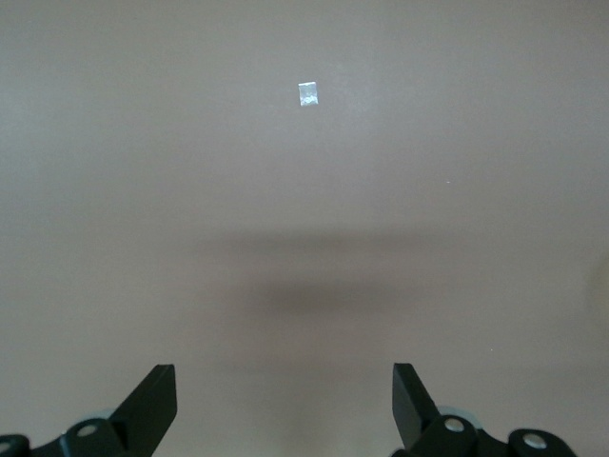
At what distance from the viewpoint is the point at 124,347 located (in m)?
0.599

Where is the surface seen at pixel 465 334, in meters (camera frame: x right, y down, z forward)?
(0.242, 0.156, 0.562)

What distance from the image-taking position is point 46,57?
0.512 m

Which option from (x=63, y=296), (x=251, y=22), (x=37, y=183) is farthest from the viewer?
(x=63, y=296)

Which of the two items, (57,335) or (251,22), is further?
(57,335)

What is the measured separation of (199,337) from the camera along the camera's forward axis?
0.587 metres

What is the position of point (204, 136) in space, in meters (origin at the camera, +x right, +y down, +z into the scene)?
(-0.147, -0.136, 0.523)

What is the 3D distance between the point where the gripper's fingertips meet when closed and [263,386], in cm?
47.7

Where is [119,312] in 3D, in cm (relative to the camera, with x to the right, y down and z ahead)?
(-30.1, 12.8, 58.6)

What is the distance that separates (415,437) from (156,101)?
0.531 metres

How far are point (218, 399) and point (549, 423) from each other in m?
0.536

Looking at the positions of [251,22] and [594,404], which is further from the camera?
[594,404]

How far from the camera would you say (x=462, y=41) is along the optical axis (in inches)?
18.89

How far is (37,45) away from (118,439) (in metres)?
0.609

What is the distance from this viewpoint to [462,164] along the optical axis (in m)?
0.511

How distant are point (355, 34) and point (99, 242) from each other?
480mm

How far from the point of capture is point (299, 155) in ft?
1.707

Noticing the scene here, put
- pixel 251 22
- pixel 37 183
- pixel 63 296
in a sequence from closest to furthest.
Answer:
pixel 251 22 → pixel 37 183 → pixel 63 296

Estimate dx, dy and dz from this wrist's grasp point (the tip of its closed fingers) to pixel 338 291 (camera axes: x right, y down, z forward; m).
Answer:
(0.057, 0.027, 0.394)

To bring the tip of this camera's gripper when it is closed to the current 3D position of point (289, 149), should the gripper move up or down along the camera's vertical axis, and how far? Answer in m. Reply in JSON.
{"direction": "up", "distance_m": 0.179}

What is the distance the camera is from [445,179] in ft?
1.695

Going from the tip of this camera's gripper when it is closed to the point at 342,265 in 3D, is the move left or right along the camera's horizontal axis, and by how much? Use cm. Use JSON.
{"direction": "right", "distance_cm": 6.2}

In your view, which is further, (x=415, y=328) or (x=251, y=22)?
(x=415, y=328)

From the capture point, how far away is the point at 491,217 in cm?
52.4

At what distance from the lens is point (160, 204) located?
546 mm

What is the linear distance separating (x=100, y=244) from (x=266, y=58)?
1.221 feet

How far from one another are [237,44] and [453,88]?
0.297 metres
